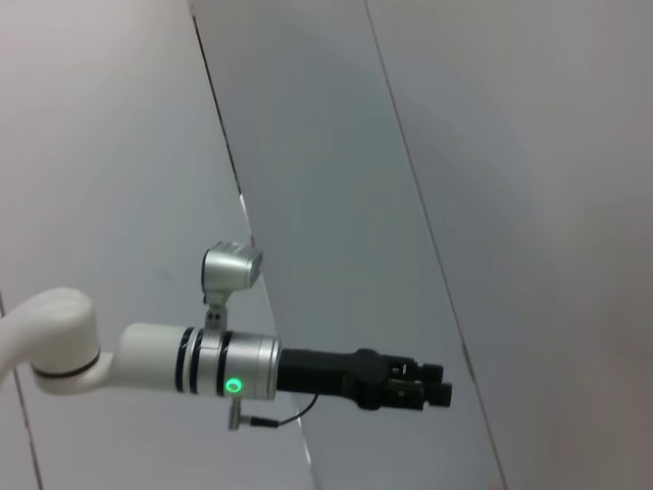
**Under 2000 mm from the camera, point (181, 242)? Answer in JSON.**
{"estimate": true}

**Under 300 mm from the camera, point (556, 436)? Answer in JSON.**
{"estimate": false}

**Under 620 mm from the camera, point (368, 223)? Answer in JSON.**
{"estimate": false}

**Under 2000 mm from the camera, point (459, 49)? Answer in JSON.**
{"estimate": true}

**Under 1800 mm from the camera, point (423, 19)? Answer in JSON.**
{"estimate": true}

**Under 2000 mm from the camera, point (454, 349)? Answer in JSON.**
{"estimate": true}

